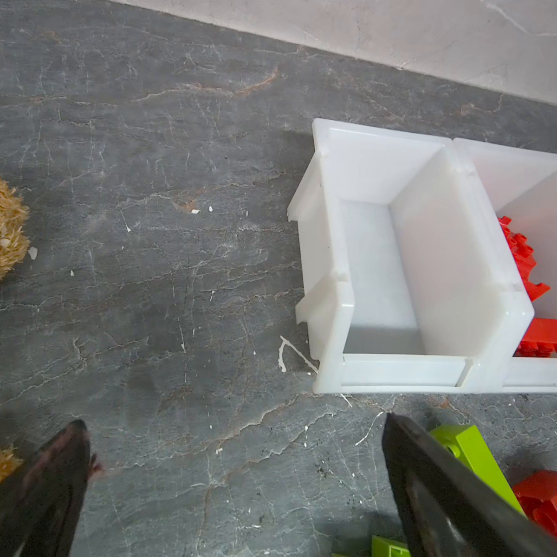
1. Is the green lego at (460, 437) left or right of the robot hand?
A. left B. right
B.
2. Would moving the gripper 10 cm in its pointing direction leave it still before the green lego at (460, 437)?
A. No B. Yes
A.
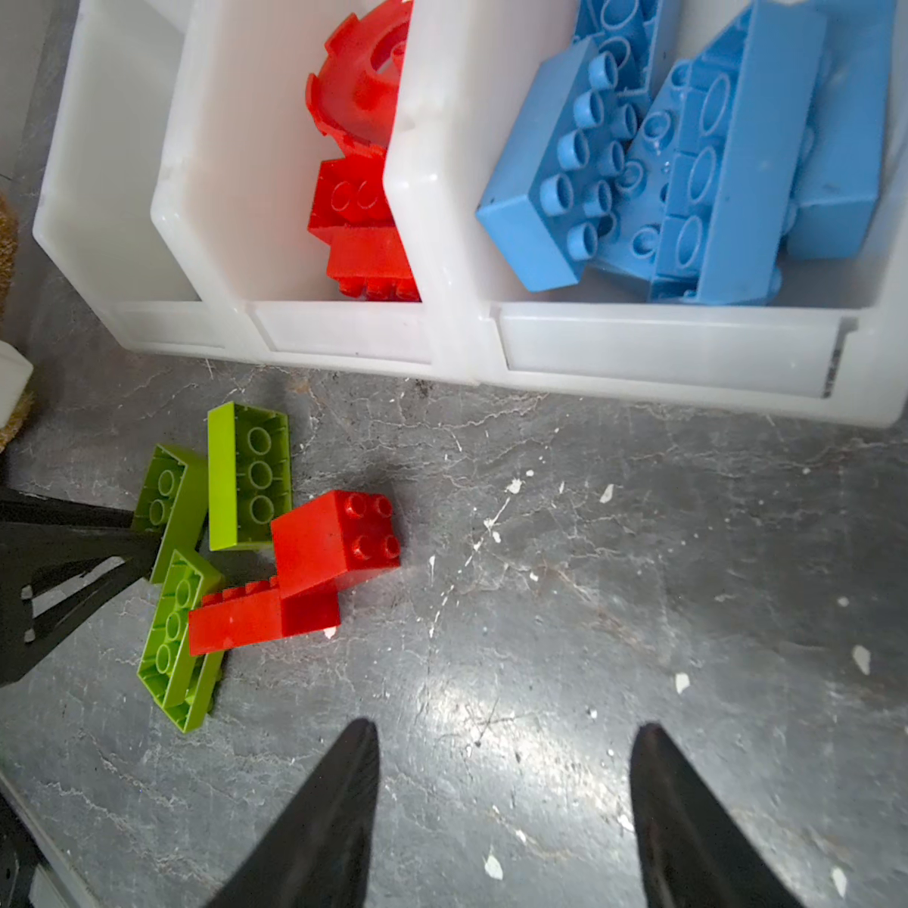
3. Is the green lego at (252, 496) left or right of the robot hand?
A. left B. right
A.
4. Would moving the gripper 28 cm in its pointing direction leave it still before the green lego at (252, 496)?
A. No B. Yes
A.
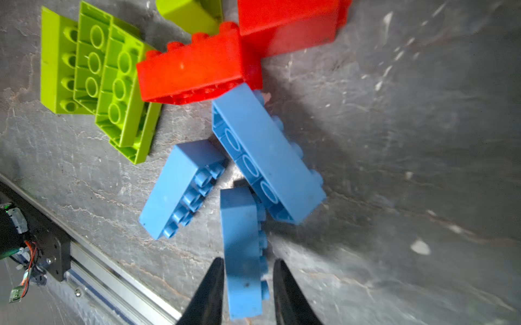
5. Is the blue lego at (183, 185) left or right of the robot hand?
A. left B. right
A.
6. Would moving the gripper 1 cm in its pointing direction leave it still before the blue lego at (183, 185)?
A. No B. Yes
B.
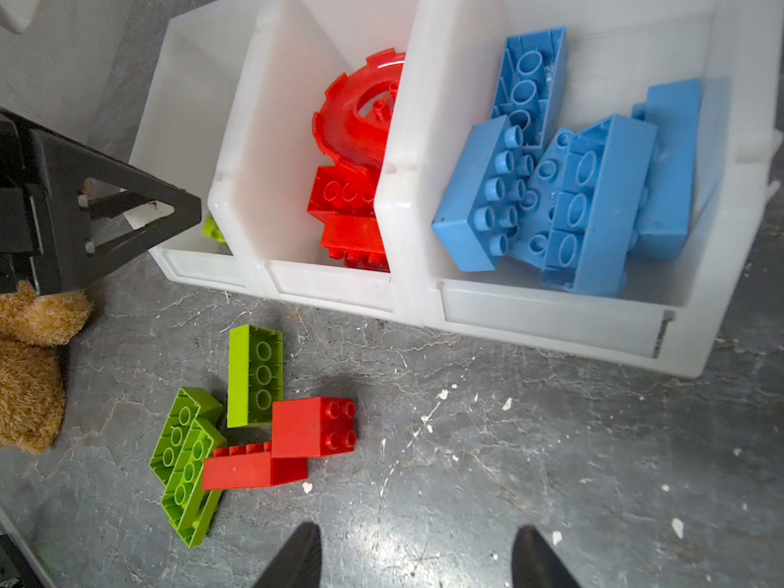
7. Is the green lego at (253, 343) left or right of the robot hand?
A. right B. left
B.
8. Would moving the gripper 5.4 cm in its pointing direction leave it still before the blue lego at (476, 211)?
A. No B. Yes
B.
